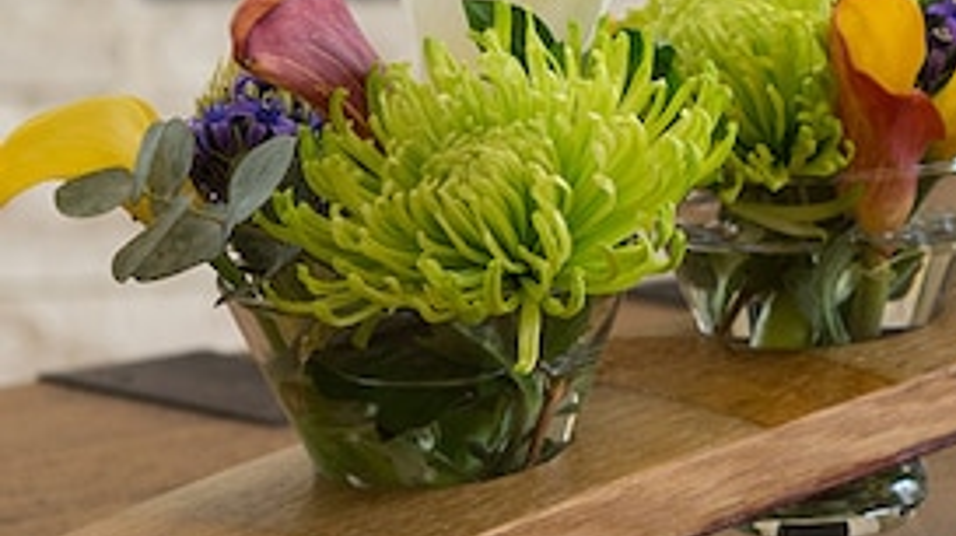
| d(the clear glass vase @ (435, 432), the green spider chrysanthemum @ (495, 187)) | 0.070 m |
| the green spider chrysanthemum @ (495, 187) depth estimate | 1.101 m |
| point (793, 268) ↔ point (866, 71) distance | 0.054 m |
